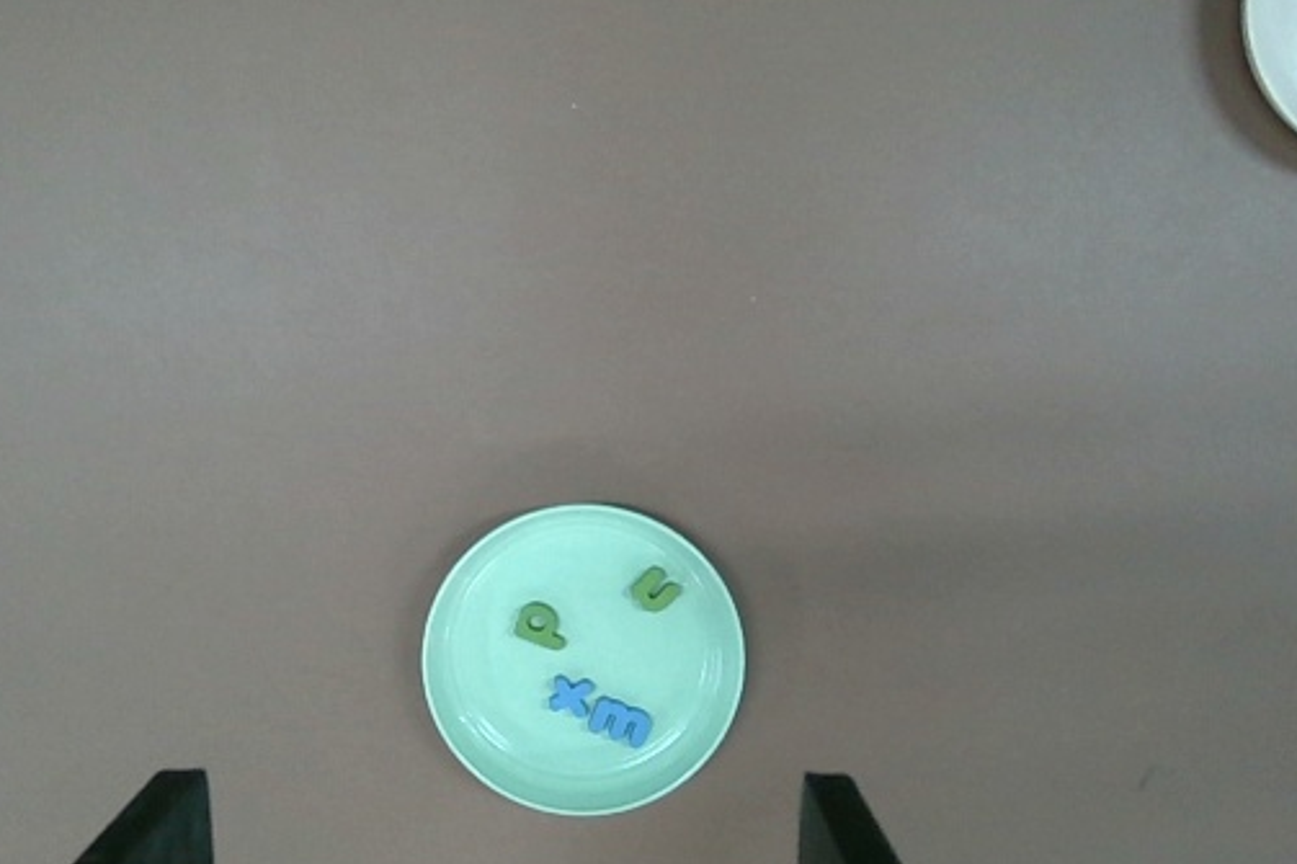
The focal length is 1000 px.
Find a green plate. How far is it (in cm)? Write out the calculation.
Pixel: (586, 633)
Edge pixels: (424, 660), (743, 660)
Span in the image = 743 - 424 = 319 px
Real span ≈ 19.9 cm
Depth = focal length × real span / span in the image = 1000 × 19.9 / 319 = 62.4 cm
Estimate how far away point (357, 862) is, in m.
0.66
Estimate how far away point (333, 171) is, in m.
0.61
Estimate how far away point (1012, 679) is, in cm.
64.6
